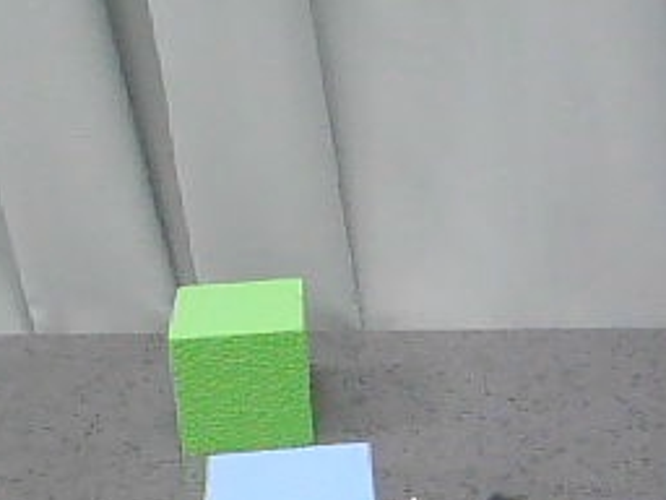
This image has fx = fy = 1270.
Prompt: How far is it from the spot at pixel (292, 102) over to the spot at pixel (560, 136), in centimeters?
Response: 14 cm

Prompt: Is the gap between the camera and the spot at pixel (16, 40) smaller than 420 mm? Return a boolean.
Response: false

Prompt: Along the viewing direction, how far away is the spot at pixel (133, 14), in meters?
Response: 0.68 m

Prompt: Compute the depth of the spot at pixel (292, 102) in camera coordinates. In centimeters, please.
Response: 66 cm

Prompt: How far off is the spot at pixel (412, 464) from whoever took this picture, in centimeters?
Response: 57 cm

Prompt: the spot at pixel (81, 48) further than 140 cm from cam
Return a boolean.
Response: false

